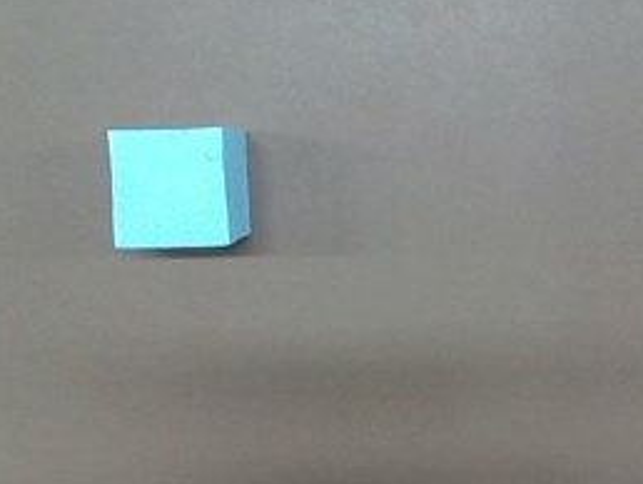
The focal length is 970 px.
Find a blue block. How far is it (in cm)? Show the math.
Position in the image: (178, 178)
Edge pixels: (178, 131), (181, 248)
Span in pixels = √((181 - 178)² + (248 - 131)²) = 117 px
Actual span ≈ 5.9 cm
Distance from the camera = focal length × actual span / span in pixels = 970 × 5.9 / 117 = 48.9 cm
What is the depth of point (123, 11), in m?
0.53
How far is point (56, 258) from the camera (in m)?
0.55
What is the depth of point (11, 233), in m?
0.55
